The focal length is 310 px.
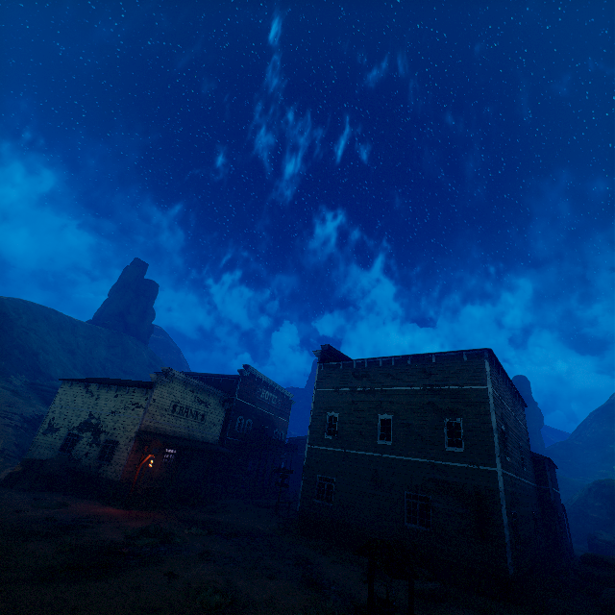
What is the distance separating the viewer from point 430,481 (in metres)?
16.3

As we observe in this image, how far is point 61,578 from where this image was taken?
28.5 feet

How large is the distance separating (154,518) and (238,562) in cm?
744

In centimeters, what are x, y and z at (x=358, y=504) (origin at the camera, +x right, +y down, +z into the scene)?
(302, 1161, 1808)

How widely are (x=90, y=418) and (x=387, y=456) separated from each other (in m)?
22.0

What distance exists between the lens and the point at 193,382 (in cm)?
2677

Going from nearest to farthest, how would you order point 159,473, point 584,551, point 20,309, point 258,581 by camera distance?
point 258,581 < point 159,473 < point 584,551 < point 20,309

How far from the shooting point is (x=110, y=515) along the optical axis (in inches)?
635

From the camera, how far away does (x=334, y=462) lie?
20.2m

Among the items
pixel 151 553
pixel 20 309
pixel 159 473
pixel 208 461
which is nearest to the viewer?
pixel 151 553

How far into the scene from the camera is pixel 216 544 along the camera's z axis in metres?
14.2

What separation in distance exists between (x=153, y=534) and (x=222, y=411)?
58.5ft

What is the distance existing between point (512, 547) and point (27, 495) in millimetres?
25320

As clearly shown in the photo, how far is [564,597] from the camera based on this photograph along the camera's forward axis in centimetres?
1505

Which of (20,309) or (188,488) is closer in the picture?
(188,488)

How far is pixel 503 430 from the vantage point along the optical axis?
1708cm

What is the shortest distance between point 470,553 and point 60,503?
20937 millimetres

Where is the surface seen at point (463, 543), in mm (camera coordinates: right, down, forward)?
(7332, 11076, 14438)

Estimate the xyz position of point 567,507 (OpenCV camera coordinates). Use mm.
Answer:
(39254, 30257, 46438)

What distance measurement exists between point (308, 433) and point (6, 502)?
16.7m

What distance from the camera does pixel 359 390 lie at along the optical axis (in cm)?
2136

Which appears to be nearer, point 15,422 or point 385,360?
point 385,360

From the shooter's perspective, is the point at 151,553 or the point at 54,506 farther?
the point at 54,506
